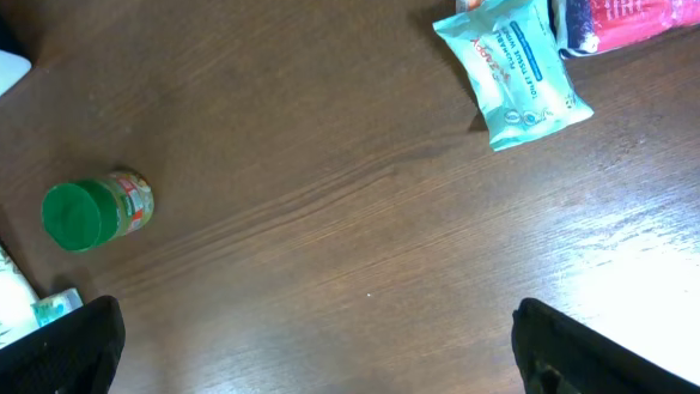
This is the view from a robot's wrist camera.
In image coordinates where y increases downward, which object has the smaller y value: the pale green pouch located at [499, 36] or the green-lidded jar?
the pale green pouch
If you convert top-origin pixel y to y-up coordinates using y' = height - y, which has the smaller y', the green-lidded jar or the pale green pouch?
the green-lidded jar
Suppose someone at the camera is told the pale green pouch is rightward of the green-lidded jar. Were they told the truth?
yes
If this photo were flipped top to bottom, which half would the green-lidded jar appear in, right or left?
left
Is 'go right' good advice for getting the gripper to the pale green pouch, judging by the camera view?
yes
